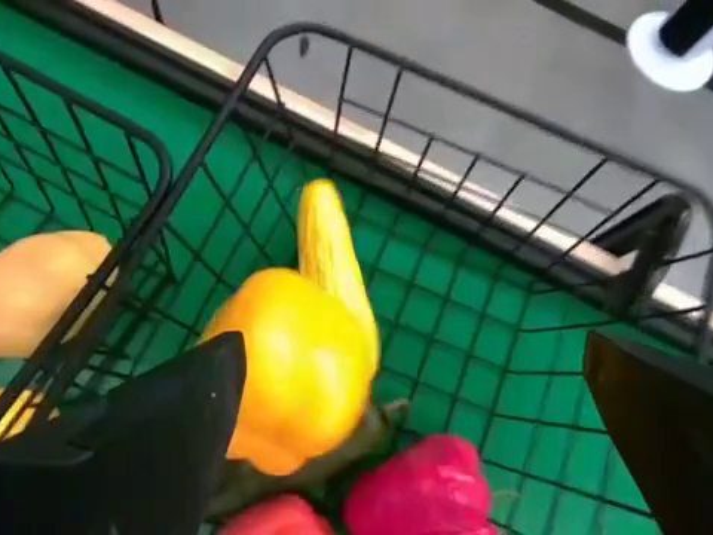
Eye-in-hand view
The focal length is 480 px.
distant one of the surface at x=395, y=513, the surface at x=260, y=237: surface at x=260, y=237
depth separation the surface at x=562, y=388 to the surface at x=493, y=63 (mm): 1146
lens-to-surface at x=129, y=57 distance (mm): 334
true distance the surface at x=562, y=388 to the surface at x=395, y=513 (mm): 145
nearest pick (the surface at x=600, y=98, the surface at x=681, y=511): surface at x=681, y=511
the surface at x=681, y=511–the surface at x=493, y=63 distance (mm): 1566
